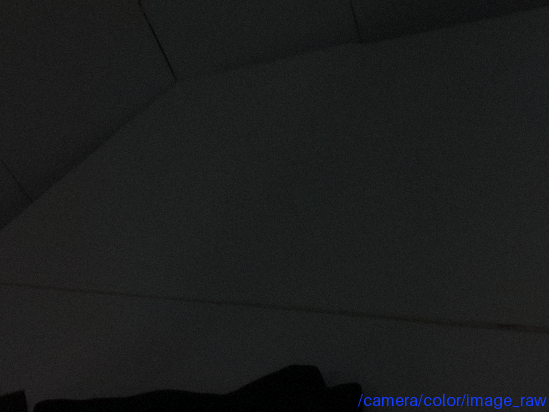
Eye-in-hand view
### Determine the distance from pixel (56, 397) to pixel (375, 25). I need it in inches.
28.4

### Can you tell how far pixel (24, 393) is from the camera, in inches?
17.4

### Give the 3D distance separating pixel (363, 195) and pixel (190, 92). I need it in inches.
23.5

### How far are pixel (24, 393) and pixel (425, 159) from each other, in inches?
16.7

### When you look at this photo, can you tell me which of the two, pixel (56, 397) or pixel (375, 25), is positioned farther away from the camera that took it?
pixel (375, 25)

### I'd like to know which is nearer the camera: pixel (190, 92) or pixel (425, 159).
pixel (425, 159)

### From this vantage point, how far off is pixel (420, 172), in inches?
20.0

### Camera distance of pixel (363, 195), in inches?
20.2

